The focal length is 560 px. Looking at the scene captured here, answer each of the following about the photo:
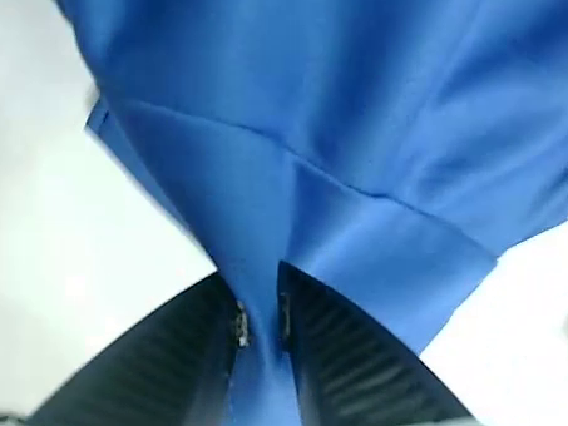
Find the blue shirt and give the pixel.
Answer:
[386, 59]

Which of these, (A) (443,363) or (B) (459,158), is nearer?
(B) (459,158)

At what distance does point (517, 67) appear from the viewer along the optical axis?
0.487 feet

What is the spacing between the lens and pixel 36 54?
0.160 meters

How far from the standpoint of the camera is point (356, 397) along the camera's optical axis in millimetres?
89

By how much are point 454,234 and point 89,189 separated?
113mm

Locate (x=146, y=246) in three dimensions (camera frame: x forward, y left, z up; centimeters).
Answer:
(18.5, 4.5, -1.1)

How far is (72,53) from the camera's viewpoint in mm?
159

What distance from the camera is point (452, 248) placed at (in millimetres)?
171

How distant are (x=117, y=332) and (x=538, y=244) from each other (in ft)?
0.472

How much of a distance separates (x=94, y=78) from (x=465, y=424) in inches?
5.11

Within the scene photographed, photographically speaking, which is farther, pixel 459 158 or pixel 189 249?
pixel 189 249

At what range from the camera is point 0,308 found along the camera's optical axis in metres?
0.198

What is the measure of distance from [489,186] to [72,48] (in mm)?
125

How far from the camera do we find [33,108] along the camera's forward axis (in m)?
0.167

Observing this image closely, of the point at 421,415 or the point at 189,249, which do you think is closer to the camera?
the point at 421,415

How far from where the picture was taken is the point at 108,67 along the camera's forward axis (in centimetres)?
15.2

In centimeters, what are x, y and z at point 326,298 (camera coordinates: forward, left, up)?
(12.0, -0.9, -1.8)
